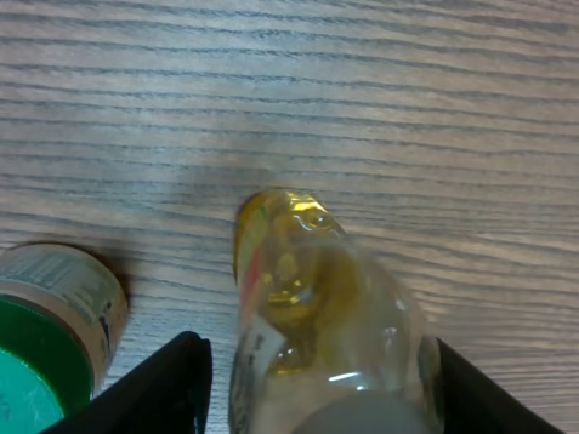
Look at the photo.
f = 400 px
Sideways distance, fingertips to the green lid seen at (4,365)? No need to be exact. About 3 inches to the left, I think.
